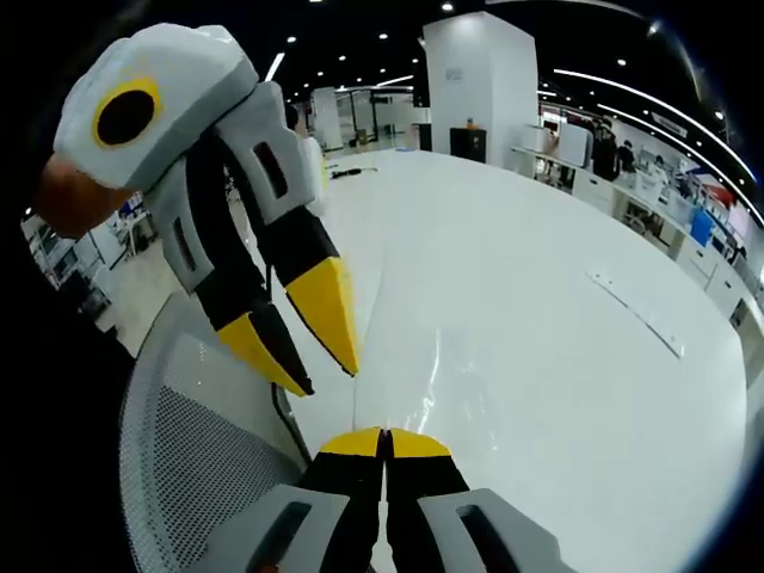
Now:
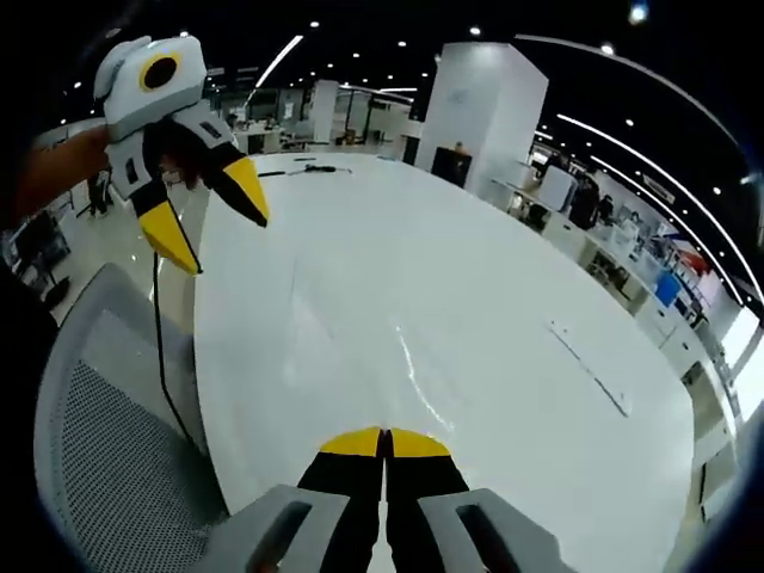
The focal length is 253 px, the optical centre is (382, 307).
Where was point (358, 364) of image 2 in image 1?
[427, 340]
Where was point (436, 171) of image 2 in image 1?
[455, 152]
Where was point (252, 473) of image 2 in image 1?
hidden
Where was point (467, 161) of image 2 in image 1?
[482, 136]
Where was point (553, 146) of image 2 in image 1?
[559, 102]
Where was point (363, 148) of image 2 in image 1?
[378, 145]
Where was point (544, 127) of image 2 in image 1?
[545, 85]
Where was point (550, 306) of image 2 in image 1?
[591, 260]
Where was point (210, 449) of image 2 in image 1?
[301, 439]
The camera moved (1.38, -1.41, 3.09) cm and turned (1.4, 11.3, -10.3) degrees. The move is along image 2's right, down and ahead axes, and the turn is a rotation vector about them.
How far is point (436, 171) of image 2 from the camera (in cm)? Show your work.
Same point in image 1: (455, 152)
Lens distortion: too large to triangulate
Estimated depth ≈ 244.3 cm
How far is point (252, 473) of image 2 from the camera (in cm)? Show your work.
Same point in image 1: hidden, so can't triangulate
Estimated depth ≈ 17.5 cm
